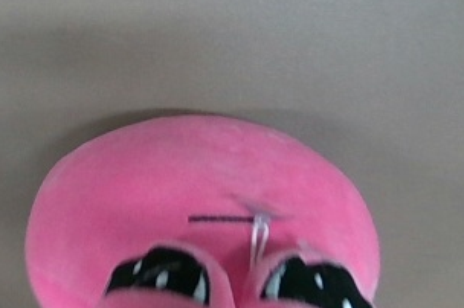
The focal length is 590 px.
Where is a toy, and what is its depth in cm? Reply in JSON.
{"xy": [205, 252], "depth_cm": 24.1}
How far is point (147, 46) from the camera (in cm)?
36.7
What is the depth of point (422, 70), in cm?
36.9
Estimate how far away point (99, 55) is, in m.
0.368
